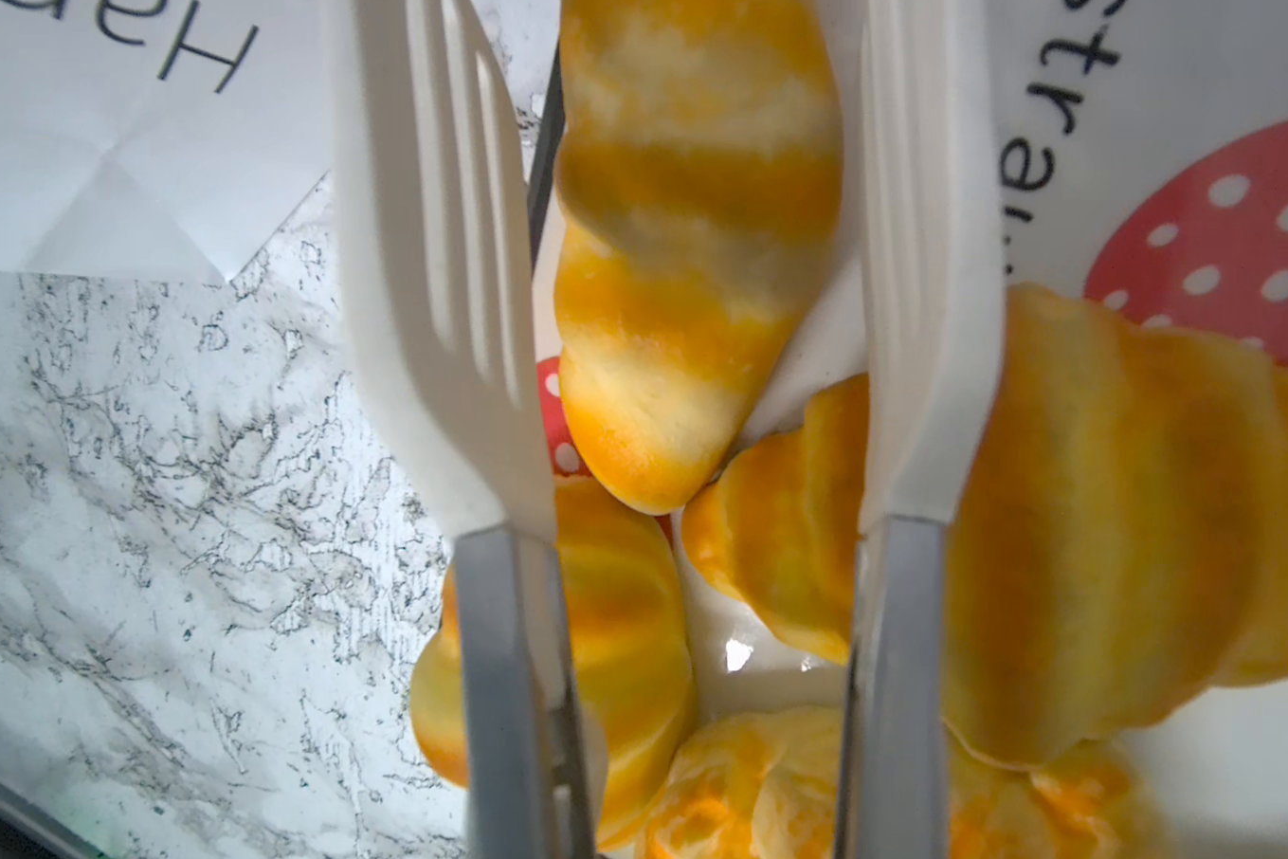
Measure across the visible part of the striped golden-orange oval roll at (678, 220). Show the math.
True span: about 5.3 cm
Endpoints: (566, 220), (838, 220)
Span in the image = 838 - 566 = 272 px
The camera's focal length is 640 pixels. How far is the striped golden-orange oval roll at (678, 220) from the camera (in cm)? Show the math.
Distance from the camera = focal length * true span / span in the image = 640 * 5.3 / 272 = 12.5 cm
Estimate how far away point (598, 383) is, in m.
0.135
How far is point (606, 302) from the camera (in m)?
0.128
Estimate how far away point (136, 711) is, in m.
0.284
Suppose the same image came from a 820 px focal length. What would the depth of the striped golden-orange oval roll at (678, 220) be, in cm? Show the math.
Distance from the camera = focal length * true span / span in the image = 820 * 5.3 / 272 = 16.0 cm
